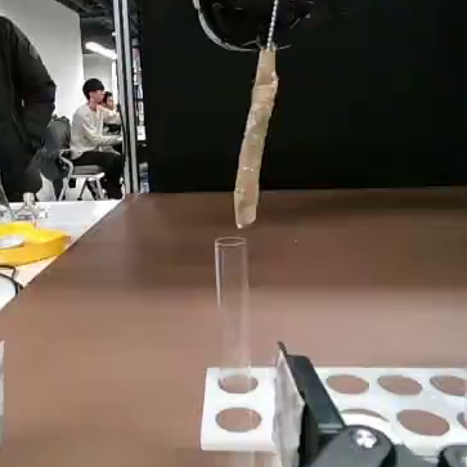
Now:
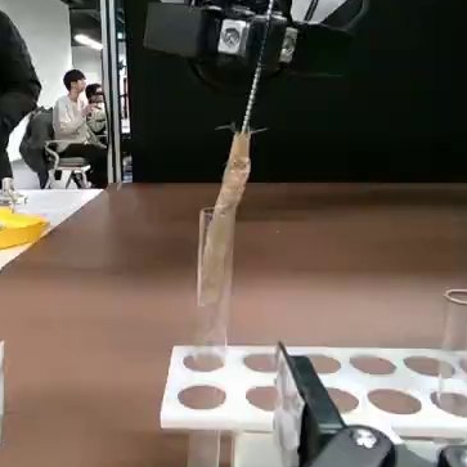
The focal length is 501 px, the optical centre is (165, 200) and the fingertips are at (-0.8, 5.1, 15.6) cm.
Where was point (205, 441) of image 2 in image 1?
[239, 459]
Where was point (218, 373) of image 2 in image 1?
[251, 395]
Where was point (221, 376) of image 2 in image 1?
[255, 398]
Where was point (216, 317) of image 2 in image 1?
[239, 332]
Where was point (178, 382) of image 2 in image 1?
[214, 405]
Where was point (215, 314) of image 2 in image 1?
[239, 329]
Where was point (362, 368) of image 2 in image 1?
[389, 388]
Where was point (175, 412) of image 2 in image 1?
[214, 434]
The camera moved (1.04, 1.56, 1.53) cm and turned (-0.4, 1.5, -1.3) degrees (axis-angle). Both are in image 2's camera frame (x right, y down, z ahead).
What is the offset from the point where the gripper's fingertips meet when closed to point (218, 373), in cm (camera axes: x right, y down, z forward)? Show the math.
In image 1: (251, 395)
Lens distortion: small
Corrected for the turn = (251, 395) rotated by (0.4, -1.5, 1.3) degrees = (233, 392)
Shift in y = 392 − 373 = 19 px
Pixels from centre = 392 − 200 = 192 px
Depth = (focal length × move down − pixels from centre × move ahead) ÷ shift = (501 × 1.56 − 192 × 1.53) ÷ 19 = (781.56 − 293.76) ÷ 19 = 487.8 ÷ 19 = 25.7 cm
Right of the camera = (x − centre x) × depth ÷ focal length = (218 − 165) × 25.7 ÷ 501 = 2.7 cm
Down from the camera = (y − centre y) × depth ÷ focal length = (373 − 200) × 25.7 ÷ 501 = 8.9 cm
From the fingertips = (right, down, depth) − fingertips = (2.7, 8.9, 25.7) − (-0.8, 5.1, 15.6) = (3.5, 3.8, 10.1) cm
Between the fingers? no
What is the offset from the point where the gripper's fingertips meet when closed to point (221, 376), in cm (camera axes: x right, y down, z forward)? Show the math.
In image 1: (255, 398)
Lens distortion: small
Corrected for the turn = (255, 398) rotated by (0.4, -1.5, 1.3) degrees = (237, 395)
Shift in y = 395 − 376 = 19 px
Pixels from centre = 395 − 200 = 195 px
Depth = (focal length × move down − pixels from centre × move ahead) ÷ shift = (501 × 1.56 − 195 × 1.53) ÷ 19 = (781.56 − 298.35) ÷ 19 = 483.21 ÷ 19 = 25.4 cm
Right of the camera = (x − centre x) × depth ÷ focal length = (221 − 165) × 25.4 ÷ 501 = 2.8 cm
Down from the camera = (y − centre y) × depth ÷ focal length = (376 − 200) × 25.4 ÷ 501 = 8.9 cm
From the fingertips = (right, down, depth) − fingertips = (2.8, 8.9, 25.4) − (-0.8, 5.1, 15.6) = (3.6, 3.8, 9.8) cm
Between the fingers? no
